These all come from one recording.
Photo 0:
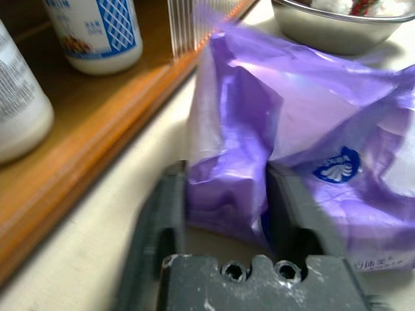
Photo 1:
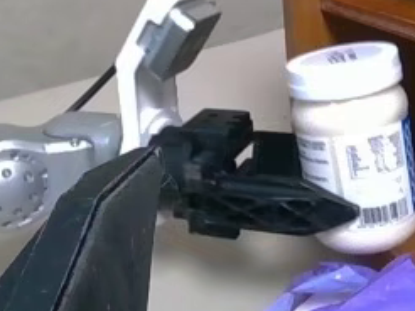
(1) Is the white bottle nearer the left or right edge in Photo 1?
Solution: Right.
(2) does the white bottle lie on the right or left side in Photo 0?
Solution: Left.
